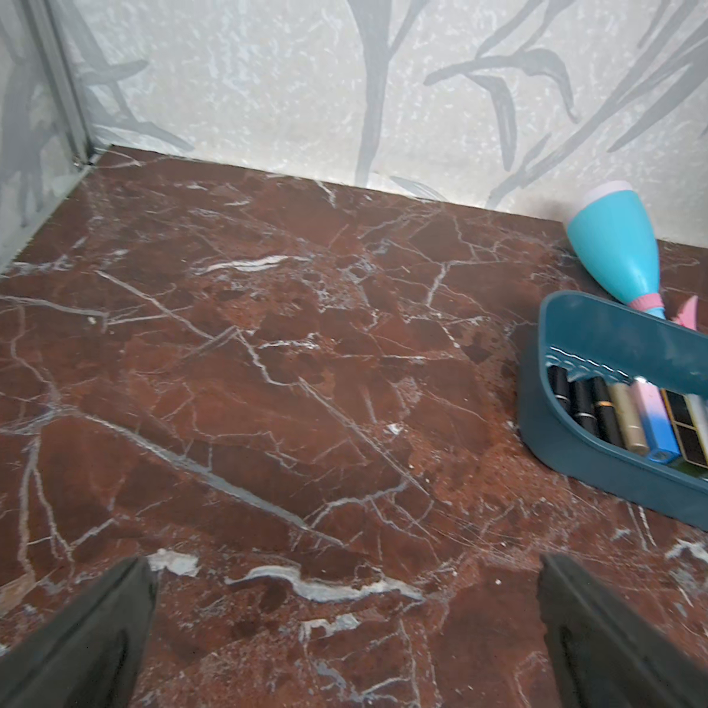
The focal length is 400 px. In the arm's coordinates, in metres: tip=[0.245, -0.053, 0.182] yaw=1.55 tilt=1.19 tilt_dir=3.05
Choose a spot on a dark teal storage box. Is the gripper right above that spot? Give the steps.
Dark teal storage box: at (587, 328)
Spot straight below the gripper: (294, 658)
Gap right in the picture ≈ 0.270 m
Gap up in the picture ≈ 0.250 m
Picture right, in the arm's axes = (cos(yaw), sin(yaw)) = (cos(1.55), sin(1.55)) = (0.021, 1.000)
Picture up, in the arm's axes = (-sin(yaw), cos(yaw)) = (-1.000, 0.021)
Move = gap right × picture right + gap up × picture up = 0.270 × (0.021, 1.000) + 0.250 × (-1.000, 0.021) = (-0.244, 0.275) m
New position = tip + move = (0.245, -0.053) + (-0.244, 0.275) = (0.001, 0.222) m
Length of the move = √((-0.244)² + 0.275²) = 0.368 m
Lined up (within 0.02 m)? 0.368 ≥ 0.02, so no
